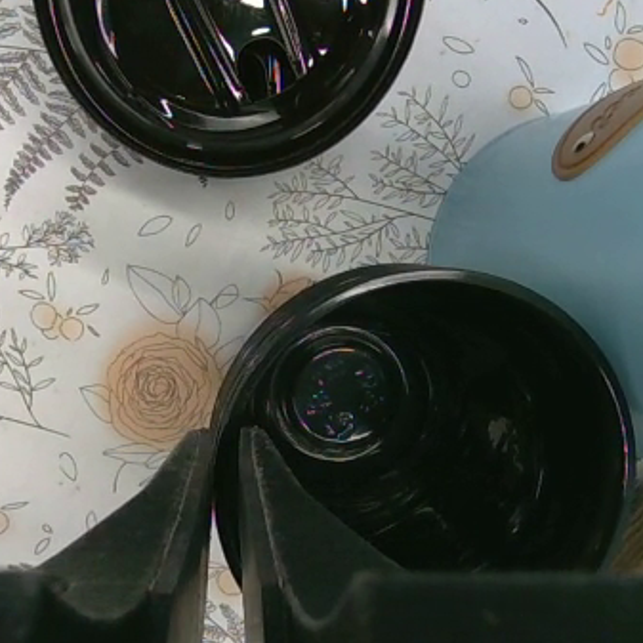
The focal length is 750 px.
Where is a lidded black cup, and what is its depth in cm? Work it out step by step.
Location: (231, 10)
Opposite edges: (42, 30), (414, 30)
Apparent size = 414 − 42 = 372 px
Real size ≈ 8.5 cm
Depth = focal length × real size ÷ apparent size = 750 × 8.5 ÷ 372 = 17.1 cm
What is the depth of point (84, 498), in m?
0.271
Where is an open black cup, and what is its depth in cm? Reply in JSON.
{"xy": [443, 416], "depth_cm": 20.3}
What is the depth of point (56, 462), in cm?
26.9
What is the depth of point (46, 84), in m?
0.250
